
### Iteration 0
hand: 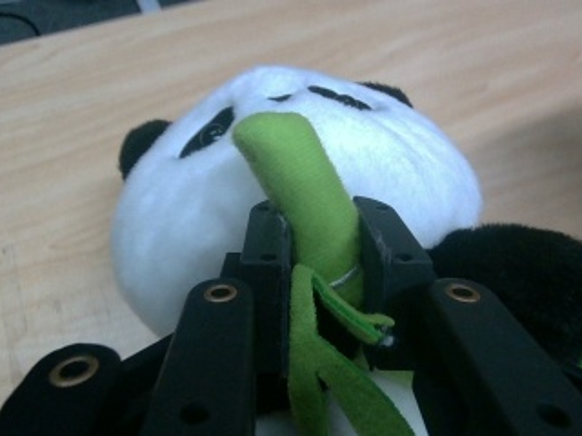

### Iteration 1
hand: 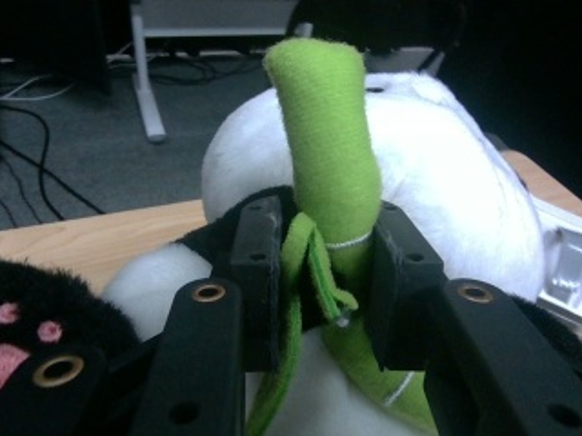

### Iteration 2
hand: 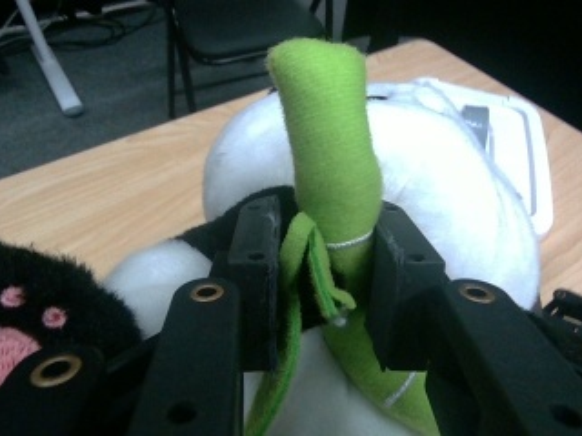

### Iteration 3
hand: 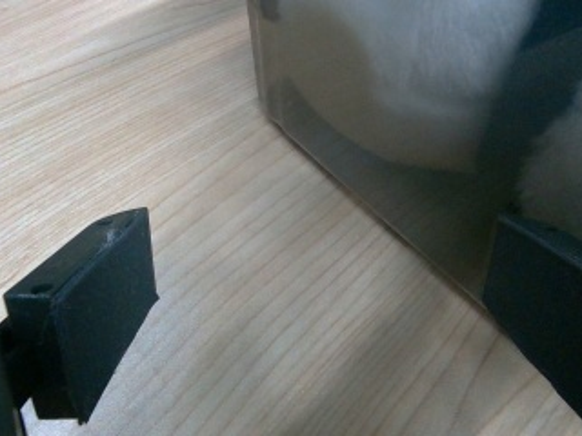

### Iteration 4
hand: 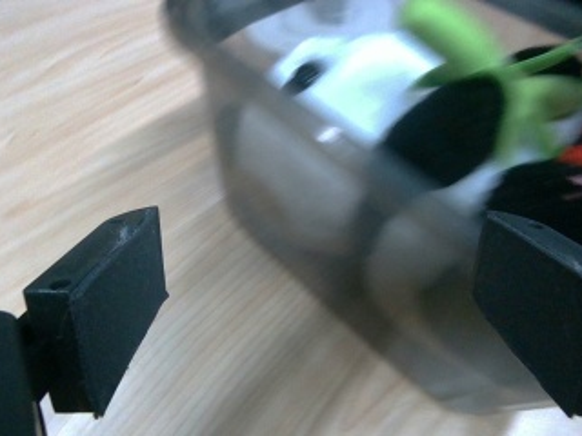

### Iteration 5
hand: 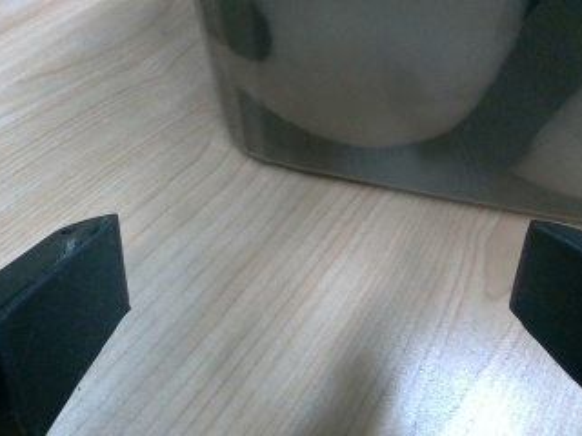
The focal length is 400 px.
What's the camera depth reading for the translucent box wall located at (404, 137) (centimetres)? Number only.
14.0
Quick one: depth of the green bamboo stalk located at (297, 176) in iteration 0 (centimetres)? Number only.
9.0
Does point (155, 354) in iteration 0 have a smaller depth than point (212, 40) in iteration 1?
yes
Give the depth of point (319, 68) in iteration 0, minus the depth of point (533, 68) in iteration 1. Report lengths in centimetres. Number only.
-98.5
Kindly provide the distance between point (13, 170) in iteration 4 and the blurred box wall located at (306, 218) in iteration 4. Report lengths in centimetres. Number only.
20.6
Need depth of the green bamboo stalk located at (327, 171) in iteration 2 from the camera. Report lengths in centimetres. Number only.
8.1
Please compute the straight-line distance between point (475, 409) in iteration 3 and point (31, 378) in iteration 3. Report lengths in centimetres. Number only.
11.8
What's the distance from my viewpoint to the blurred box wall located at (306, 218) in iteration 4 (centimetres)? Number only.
18.5
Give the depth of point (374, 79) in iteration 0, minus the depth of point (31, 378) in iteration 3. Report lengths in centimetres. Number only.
22.8
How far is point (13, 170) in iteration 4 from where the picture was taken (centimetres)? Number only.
25.5
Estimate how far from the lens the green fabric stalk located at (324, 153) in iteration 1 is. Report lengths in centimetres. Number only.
8.3
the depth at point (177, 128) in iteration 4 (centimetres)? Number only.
29.4
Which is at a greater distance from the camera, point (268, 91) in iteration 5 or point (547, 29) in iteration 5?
point (268, 91) in iteration 5
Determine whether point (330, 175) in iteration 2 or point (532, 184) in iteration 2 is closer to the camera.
point (330, 175) in iteration 2
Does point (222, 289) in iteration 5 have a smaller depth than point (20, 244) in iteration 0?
yes
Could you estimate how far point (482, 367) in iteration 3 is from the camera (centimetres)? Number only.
12.6
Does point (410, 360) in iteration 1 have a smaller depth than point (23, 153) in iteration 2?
yes
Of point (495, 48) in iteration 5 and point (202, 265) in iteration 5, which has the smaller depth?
point (495, 48) in iteration 5
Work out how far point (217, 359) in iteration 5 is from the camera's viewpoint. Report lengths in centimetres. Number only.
12.9
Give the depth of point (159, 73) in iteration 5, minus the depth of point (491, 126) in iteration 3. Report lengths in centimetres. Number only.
11.4
